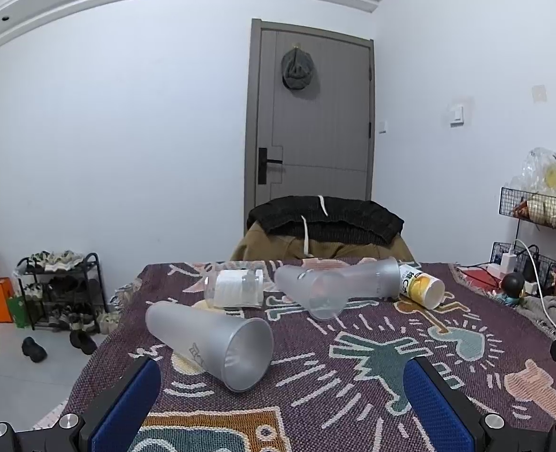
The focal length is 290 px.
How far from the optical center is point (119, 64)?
5.049 ft

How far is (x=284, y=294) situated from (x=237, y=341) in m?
0.296

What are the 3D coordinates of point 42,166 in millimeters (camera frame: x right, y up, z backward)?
(-1643, 505, -1534)

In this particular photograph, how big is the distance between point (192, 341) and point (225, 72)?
1833 millimetres

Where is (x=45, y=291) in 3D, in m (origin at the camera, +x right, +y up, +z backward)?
(-1.606, -0.369, -1.499)

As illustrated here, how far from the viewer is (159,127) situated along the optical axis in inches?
66.72

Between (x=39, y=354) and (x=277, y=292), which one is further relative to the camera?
(x=39, y=354)

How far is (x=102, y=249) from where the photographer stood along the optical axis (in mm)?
1740

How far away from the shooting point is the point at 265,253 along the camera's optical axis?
867 mm

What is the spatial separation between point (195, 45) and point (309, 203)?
1480 mm

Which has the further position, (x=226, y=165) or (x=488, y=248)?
(x=226, y=165)

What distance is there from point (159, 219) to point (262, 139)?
0.836 metres

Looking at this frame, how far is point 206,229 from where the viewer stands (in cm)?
187.9

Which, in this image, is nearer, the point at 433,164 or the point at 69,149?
the point at 433,164

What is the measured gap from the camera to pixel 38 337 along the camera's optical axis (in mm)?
1425

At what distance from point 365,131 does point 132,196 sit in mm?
1649

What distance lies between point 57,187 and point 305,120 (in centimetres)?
176.0

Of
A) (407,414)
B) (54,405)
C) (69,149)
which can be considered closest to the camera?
(407,414)

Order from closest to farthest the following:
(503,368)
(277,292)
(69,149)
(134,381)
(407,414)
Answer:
(134,381) < (407,414) < (503,368) < (277,292) < (69,149)

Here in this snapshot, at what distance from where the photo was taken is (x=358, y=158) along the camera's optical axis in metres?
1.990

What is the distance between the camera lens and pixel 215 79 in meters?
1.710

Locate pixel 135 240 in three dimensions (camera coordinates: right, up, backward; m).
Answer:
(-0.951, -0.069, -1.786)

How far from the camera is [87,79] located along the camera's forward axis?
4.938 ft
